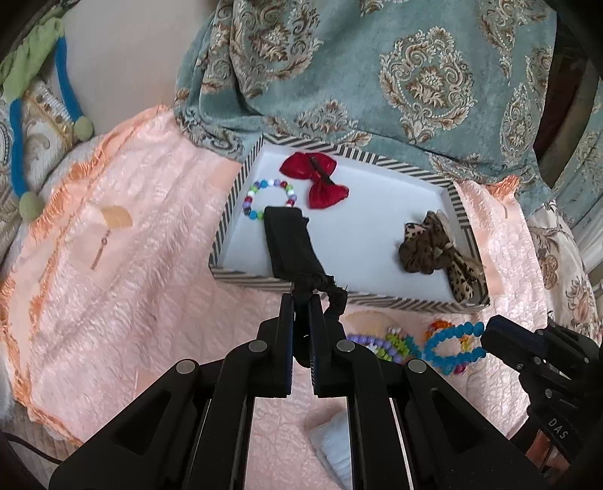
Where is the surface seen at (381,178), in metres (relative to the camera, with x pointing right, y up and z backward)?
(0.133, 0.110, -0.346)

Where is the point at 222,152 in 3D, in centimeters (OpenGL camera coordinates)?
(-11.9, 14.9, -33.1)

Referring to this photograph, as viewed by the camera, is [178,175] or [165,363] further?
[178,175]

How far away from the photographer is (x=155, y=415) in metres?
0.045

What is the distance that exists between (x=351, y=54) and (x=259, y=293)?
40.6cm

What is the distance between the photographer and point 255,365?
0.237 feet

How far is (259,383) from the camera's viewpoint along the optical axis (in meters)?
0.067

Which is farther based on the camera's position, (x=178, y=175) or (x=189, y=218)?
(x=178, y=175)

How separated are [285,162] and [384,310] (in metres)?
0.239

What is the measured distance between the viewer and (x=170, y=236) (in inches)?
8.99

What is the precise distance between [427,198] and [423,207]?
1.21 inches

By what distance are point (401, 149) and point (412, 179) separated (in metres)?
0.082

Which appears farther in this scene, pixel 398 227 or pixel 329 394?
pixel 398 227

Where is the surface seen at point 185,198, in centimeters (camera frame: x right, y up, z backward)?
(-14.0, 6.0, -25.9)

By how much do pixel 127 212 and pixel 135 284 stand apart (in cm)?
14.4

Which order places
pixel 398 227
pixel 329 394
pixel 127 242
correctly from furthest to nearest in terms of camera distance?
pixel 398 227 > pixel 127 242 > pixel 329 394

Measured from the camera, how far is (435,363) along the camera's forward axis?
0.652 ft

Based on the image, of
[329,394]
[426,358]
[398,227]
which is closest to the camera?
[329,394]

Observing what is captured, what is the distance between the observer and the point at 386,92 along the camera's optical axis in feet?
1.075

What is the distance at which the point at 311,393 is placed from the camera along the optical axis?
0.585ft

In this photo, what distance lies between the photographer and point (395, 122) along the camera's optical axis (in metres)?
0.357

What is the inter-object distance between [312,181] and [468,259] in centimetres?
23.9

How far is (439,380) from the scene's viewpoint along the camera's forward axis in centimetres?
5.5
